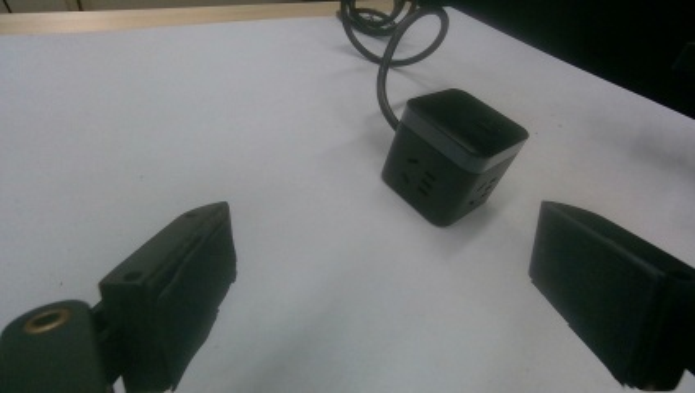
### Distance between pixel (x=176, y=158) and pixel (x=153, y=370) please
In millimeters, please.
174 millimeters

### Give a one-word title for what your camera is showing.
Outlets

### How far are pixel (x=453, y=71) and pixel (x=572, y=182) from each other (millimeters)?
190 millimeters

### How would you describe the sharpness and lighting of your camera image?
Slightly soft and dim

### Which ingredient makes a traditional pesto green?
Fresh basil

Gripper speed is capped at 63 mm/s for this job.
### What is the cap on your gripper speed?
63 mm/s

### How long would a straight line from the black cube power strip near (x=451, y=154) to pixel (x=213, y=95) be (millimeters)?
184 millimeters

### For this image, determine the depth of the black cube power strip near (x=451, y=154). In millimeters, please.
191 millimeters

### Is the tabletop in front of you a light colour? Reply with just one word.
Yes

